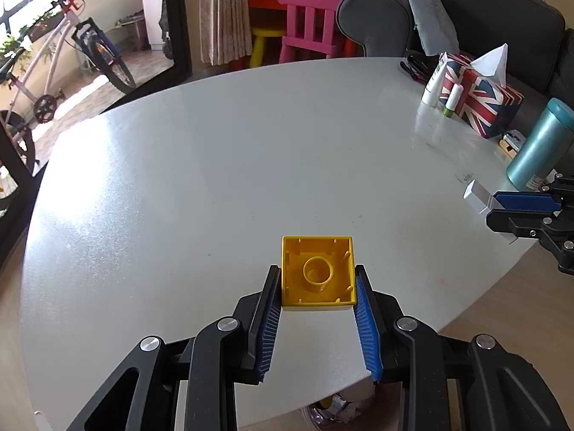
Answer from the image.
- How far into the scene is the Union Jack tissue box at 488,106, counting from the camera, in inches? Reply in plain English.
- Relative to the camera, the Union Jack tissue box at 488,106 sits at a depth of 14.7 in.
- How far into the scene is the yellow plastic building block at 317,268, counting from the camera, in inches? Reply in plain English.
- Relative to the camera, the yellow plastic building block at 317,268 sits at a depth of 4.5 in.
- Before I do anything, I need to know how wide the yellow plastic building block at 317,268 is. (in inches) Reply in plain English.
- Width-wise, the yellow plastic building block at 317,268 comes in at 1.3 in.
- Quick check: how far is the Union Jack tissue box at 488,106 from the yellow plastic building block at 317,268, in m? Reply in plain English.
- The actual distance between the Union Jack tissue box at 488,106 and the yellow plastic building block at 317,268 is close to 0.453 m.
